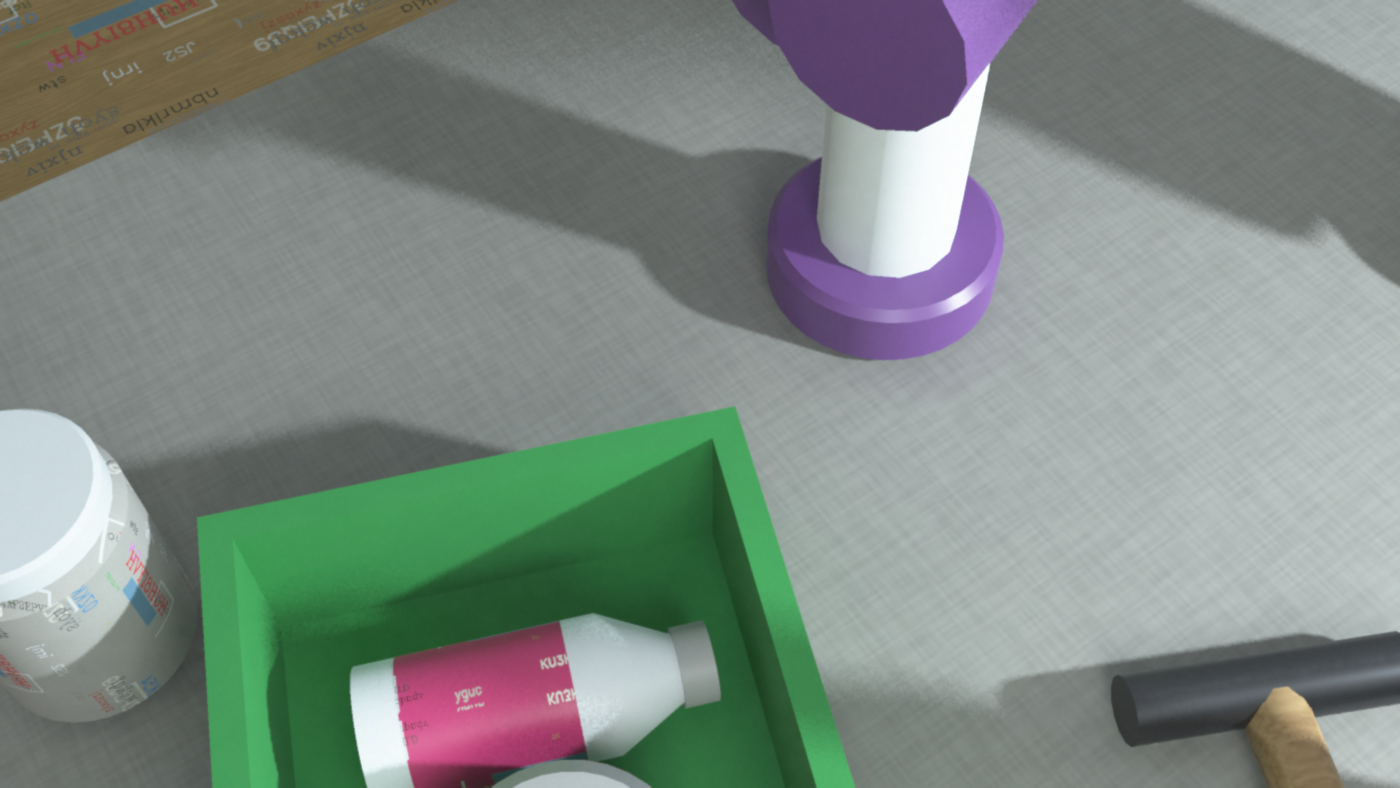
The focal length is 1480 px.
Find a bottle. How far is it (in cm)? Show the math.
Position in the image: (524, 700)
Opposite edges: (357, 741), (714, 661)
Span in the image = sqrt((714 - 357)^2 + (741 - 661)^2) = 366 px
Physical span: about 12.7 cm
Distance = focal length * physical span / span in the image = 1480 * 12.7 / 366 = 51.4 cm
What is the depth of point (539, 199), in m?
0.72
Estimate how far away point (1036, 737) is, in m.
0.56
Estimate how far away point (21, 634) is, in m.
0.50
